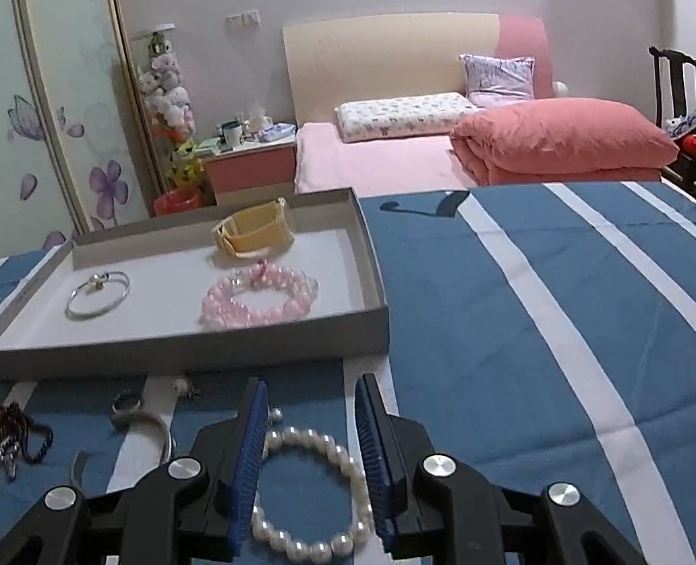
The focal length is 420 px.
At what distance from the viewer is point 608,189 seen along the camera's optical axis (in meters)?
0.442

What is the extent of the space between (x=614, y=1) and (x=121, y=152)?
3093 millimetres

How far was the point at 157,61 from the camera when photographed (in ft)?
5.626

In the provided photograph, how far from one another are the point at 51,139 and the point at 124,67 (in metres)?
0.835

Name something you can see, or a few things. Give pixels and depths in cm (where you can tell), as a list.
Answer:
- pink bead bracelet (259, 296)
- grey tray (177, 349): 23.5 cm
- white pearl bracelet (312, 497)
- dark red bead bracelet (16, 435)
- yellow band (253, 232)
- silver ring (129, 406)

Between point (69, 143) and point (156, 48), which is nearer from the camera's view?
point (69, 143)

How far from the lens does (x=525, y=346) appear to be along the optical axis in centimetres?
24.2

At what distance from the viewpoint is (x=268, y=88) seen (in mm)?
2043

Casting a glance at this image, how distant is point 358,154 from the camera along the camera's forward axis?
62.71 inches

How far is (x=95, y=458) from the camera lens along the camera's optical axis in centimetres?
19.3

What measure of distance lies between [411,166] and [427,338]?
127.2 centimetres

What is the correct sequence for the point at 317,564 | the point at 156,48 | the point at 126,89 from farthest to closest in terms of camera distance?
1. the point at 126,89
2. the point at 156,48
3. the point at 317,564

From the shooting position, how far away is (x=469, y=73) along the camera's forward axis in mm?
1922

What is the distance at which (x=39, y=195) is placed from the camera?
3.930ft

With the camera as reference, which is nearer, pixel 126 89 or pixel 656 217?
pixel 656 217

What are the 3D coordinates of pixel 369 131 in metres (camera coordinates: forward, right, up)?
(1.731, 0.100, 0.654)

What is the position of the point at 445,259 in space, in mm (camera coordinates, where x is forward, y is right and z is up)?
(339, 81, 19)

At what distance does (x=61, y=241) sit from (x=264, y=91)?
4.307 feet
